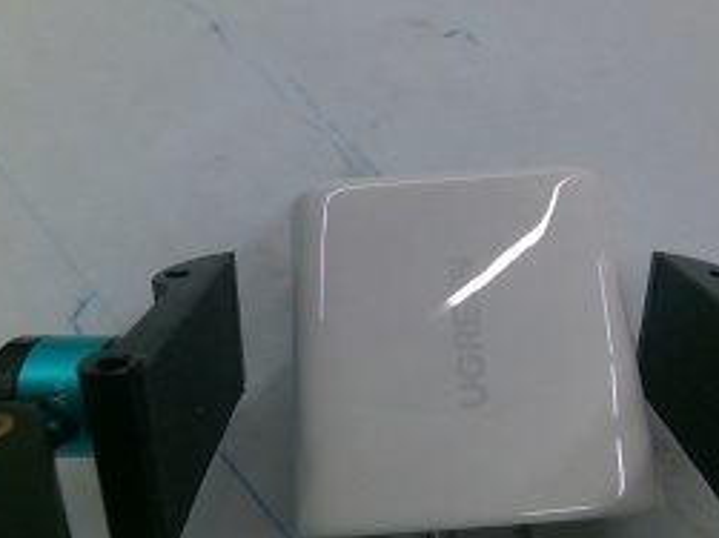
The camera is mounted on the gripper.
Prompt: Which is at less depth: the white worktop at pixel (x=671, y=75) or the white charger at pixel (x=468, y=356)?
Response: It's the white charger.

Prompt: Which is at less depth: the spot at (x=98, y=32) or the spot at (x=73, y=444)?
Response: It's the spot at (x=73, y=444).

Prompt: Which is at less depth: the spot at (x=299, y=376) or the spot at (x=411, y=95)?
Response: It's the spot at (x=299, y=376).

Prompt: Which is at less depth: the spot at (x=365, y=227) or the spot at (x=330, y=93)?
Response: It's the spot at (x=365, y=227).

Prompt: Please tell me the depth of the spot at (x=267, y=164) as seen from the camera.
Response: 12.4 cm from the camera.

